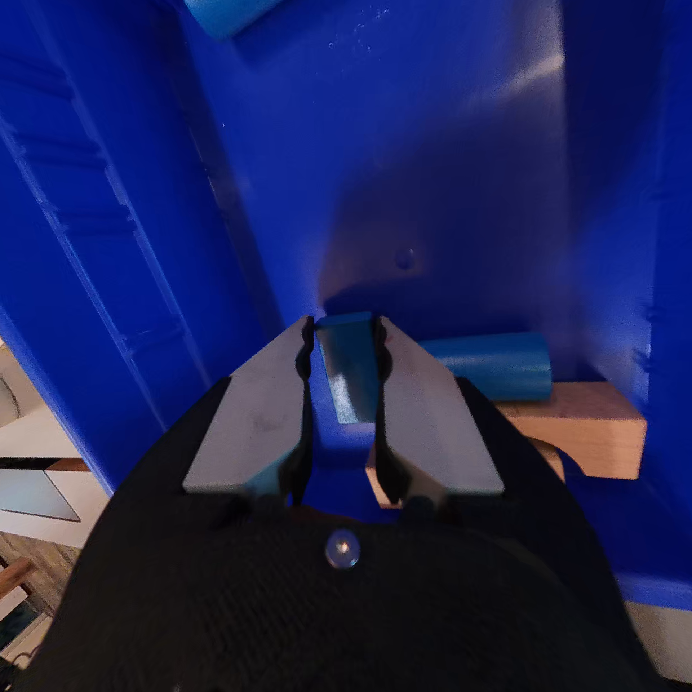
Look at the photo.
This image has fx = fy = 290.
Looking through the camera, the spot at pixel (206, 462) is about 7 cm away.
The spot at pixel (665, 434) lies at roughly 12 cm from the camera.
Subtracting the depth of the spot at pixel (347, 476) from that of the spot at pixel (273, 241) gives -4 cm.
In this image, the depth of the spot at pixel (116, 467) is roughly 11 cm.
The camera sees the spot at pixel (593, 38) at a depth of 10 cm.
